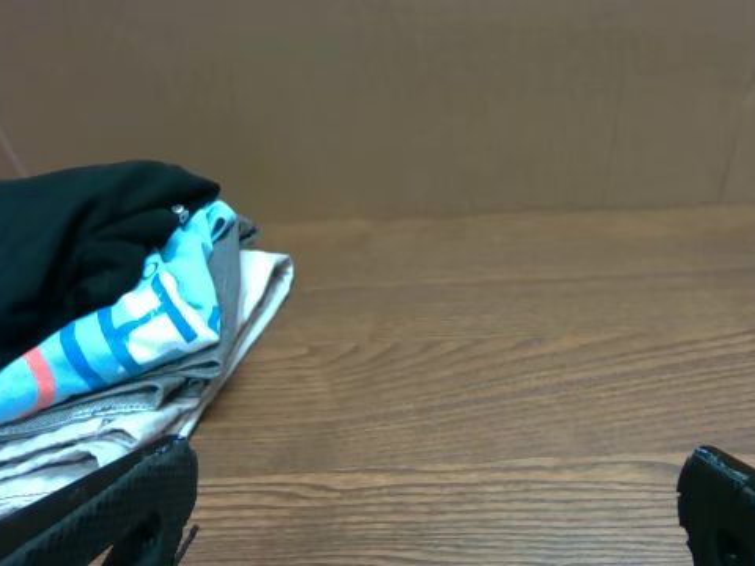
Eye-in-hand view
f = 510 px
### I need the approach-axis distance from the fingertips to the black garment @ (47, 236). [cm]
19.8 centimeters ahead.

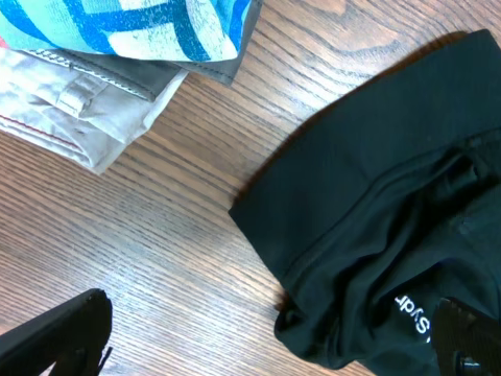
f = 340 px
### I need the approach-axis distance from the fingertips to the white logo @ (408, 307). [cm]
8.1 centimeters ahead.

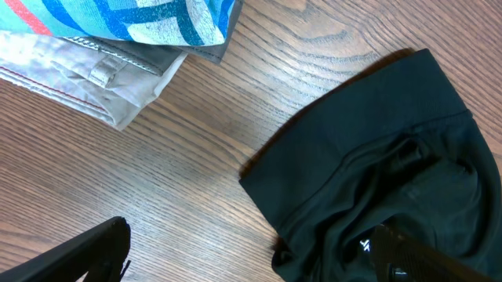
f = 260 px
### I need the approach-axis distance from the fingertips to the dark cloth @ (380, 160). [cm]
11.3 centimeters ahead.

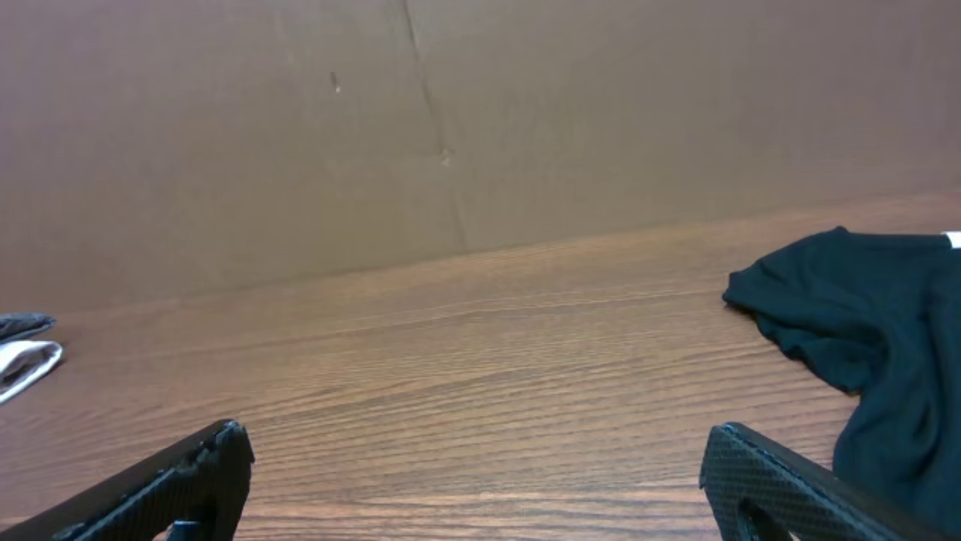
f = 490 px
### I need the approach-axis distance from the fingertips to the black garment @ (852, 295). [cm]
26.5 centimeters ahead.

